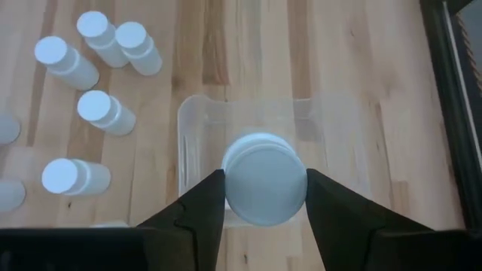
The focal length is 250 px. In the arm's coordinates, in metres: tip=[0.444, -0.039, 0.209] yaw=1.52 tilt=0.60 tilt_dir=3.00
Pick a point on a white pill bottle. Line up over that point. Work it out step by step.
White pill bottle: pixel (264, 187)
Going straight down, the gripper lands at: (264, 179)
Offset right in the picture ≈ -0.001 m
Offset up in the picture ≈ -0.004 m
Picture right, in the arm's axes = (cos(yaw), sin(yaw)) = (cos(1.52), sin(1.52)) = (0.051, 0.999)
Picture up, in the arm's axes = (-sin(yaw), cos(yaw)) = (-0.999, 0.051)
Move = offset right * picture right + offset up * picture up = -0.001 * (0.051, 0.999) + (-0.004) * (-0.999, 0.051) = (0.004, -0.001) m
New position = tip + move = (0.444, -0.039) + (0.004, -0.001) = (0.448, -0.040) m
Length of the move = sqrt(0.004^2 + (-0.001)^2) = 0.004 m
Lined up to begin with (within 0.02 m)? 0.004 < 0.02, so yes
